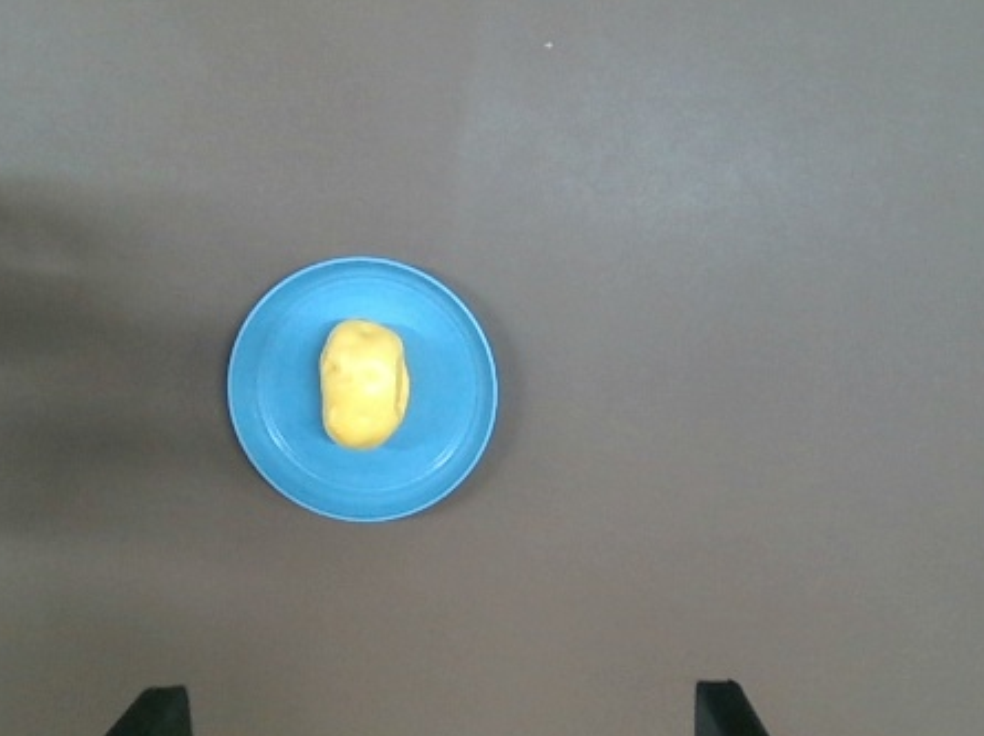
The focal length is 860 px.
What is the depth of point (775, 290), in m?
0.646
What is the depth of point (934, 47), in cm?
61.5
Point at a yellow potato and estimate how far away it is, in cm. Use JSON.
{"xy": [365, 381], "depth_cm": 59.9}
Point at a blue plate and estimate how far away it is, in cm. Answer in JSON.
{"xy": [385, 482], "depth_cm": 65.9}
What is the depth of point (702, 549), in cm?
68.3
